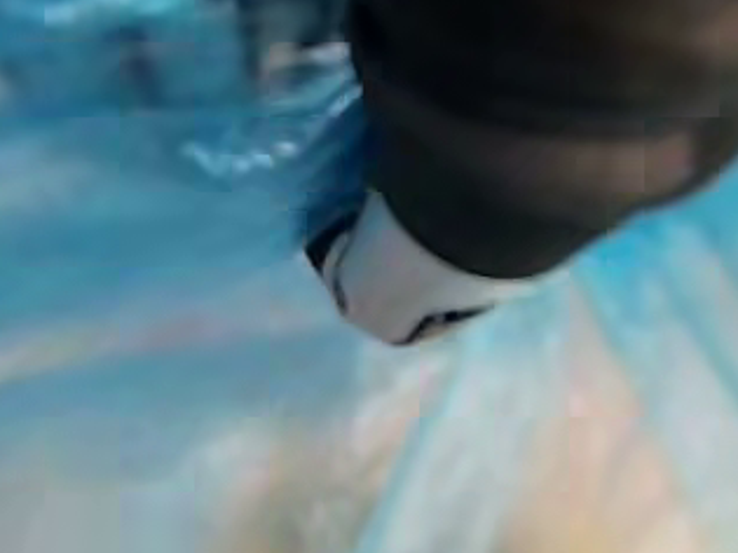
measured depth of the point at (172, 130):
4.5 inches
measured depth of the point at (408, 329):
3.9 inches
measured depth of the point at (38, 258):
4.8 inches
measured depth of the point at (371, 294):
3.7 inches
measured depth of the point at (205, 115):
4.4 inches
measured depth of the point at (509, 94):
2.5 inches
